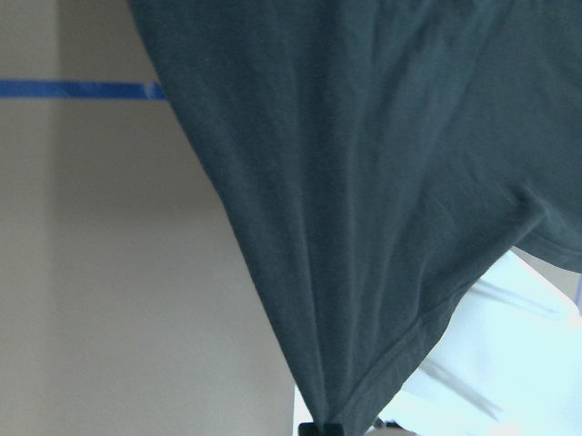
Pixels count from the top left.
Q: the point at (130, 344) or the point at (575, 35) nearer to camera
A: the point at (130, 344)
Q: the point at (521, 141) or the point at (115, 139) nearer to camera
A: the point at (115, 139)
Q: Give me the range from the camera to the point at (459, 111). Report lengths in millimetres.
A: 340 millimetres
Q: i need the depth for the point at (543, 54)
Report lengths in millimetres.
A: 368 millimetres
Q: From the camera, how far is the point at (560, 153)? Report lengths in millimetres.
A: 376 millimetres
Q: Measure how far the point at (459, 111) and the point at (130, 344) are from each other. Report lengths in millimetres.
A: 307 millimetres
